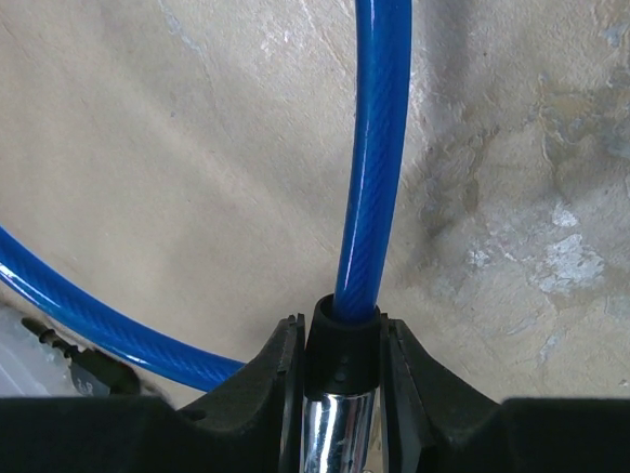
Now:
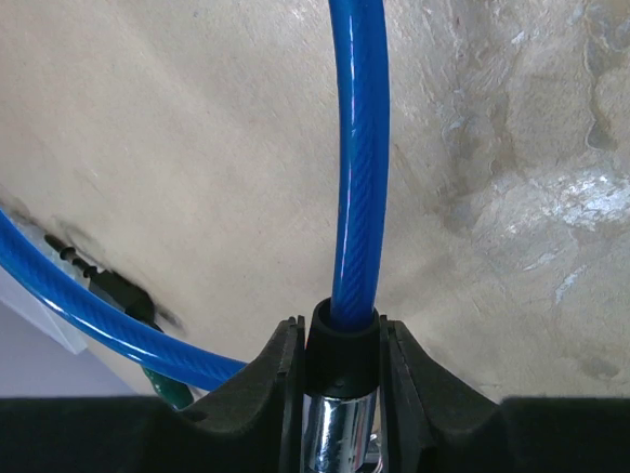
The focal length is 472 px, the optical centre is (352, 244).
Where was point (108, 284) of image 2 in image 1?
[90, 362]
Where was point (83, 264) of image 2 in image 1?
[64, 344]
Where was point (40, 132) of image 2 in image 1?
[16, 220]
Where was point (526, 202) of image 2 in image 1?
[503, 274]
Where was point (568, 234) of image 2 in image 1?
[546, 300]
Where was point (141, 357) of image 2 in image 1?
hidden
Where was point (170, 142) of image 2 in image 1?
[151, 227]
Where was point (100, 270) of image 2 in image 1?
[81, 349]
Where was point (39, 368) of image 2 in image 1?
hidden
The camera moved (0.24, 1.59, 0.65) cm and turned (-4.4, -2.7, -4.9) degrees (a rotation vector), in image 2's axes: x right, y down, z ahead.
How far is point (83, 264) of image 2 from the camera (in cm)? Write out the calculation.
In image 1: (64, 344)
Lens distortion: small
Without the rotation = (64, 344) rotated by (4.4, 2.7, 4.9) degrees = (91, 282)
Shift in y = 282 − 264 = 18 px
Pixels from centre = 282 − 244 = 38 px
Depth = (focal length × move down − pixels from centre × move ahead) / shift = (472 × 1.59 − 38 × 0.65) / 18 = (750.48 − 24.7) / 18 = 725.78 / 18 = 40.3 cm
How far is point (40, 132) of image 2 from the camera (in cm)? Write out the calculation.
In image 1: (16, 220)
Lens distortion: small
Without the rotation = (16, 220) rotated by (4.4, 2.7, 4.9) degrees = (50, 158)
Shift in y = 158 − 132 = 26 px
Pixels from centre = 158 − 244 = -86 px
Depth = (focal length × move down − pixels from centre × move ahead) / shift = (472 × 1.59 − (-86) × 0.65) / 26 = (750.48 − (-55.9)) / 26 = 806.38 / 26 = 31.0 cm
